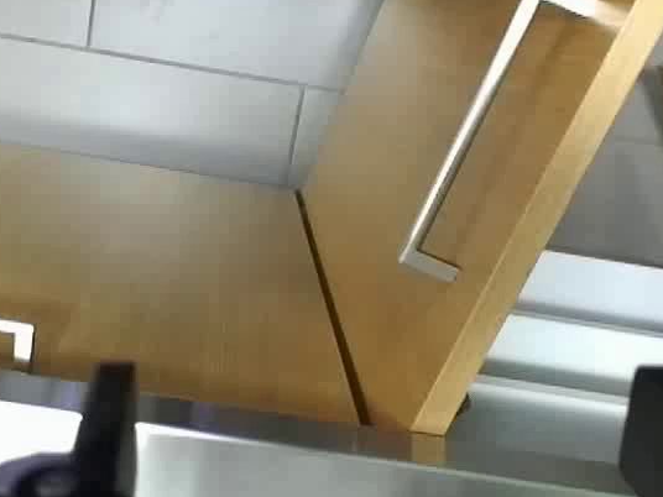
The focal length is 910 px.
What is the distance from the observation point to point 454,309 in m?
0.517

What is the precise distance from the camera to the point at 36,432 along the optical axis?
1.476ft

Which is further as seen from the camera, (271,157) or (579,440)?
(271,157)

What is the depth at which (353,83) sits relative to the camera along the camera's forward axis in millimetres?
1118

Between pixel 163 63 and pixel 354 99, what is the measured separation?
0.984 ft

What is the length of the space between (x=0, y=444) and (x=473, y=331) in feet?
0.843

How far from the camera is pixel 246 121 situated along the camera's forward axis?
124.8 cm

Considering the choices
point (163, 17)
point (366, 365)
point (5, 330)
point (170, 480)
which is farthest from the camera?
point (163, 17)

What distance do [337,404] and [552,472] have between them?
5.90 inches

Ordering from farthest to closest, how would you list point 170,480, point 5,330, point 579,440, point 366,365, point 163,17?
point 163,17 > point 579,440 > point 366,365 > point 5,330 > point 170,480

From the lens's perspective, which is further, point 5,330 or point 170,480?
point 5,330

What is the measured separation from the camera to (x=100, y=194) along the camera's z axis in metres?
1.008

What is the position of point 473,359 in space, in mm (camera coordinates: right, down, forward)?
(75, 60, 504)

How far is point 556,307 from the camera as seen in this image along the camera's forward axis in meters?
1.218

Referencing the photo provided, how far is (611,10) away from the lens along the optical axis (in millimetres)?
485

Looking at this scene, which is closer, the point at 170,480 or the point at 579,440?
the point at 170,480

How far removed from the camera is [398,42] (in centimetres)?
93.4

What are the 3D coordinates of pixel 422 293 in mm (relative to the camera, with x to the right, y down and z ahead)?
(55, 29, 579)

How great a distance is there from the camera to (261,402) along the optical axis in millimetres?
574

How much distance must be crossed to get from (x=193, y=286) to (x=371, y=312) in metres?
0.178

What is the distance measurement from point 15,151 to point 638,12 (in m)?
0.864

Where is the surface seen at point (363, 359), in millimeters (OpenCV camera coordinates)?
(21, 78, 646)

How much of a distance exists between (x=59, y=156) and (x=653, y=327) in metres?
0.792
